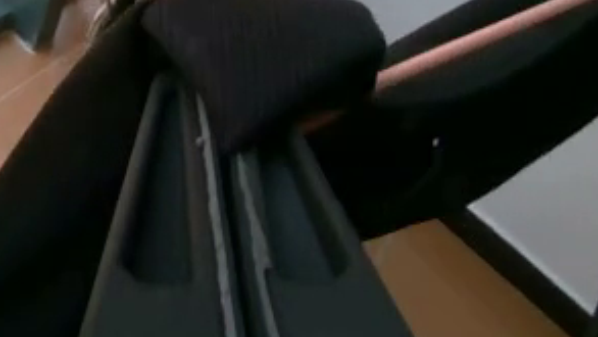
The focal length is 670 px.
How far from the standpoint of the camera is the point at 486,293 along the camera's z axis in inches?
65.08

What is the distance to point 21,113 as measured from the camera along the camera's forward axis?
1334mm

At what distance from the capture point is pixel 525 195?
1.542 metres

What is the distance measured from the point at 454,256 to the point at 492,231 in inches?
4.14

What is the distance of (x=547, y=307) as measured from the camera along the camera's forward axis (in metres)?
1.666

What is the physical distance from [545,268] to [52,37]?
1.226 m

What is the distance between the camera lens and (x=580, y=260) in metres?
1.561

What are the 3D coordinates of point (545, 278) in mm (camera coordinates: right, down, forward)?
(534, 241, 1626)

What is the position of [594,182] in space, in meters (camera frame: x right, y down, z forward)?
(0.570, 0.023, 1.444)

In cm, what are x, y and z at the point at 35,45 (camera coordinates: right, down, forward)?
(-59.2, -27.5, 139.3)

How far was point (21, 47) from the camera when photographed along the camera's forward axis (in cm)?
141.1

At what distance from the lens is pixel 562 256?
1.579 m

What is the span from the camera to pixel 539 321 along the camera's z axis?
1.675m

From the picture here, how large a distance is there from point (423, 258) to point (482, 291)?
0.154 metres

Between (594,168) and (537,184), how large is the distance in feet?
0.397

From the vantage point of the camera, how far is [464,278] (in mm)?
1645
